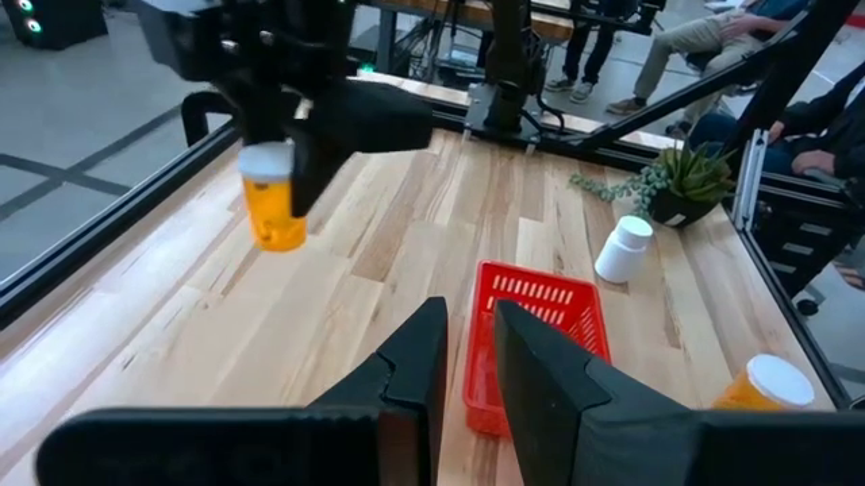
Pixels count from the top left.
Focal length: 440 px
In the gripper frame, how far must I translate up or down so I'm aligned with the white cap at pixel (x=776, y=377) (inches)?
6.3 inches down.

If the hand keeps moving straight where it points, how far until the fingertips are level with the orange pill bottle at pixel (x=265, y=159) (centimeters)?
18.9 centimeters.

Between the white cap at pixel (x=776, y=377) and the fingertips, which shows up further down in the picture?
The white cap at pixel (x=776, y=377).

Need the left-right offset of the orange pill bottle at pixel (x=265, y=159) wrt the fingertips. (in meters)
0.121 meters to the left.

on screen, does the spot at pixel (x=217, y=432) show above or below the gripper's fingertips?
Below.

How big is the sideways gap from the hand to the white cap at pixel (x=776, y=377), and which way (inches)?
10.2 inches to the right.

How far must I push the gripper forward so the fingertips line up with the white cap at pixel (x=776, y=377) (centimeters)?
19.3 centimeters.

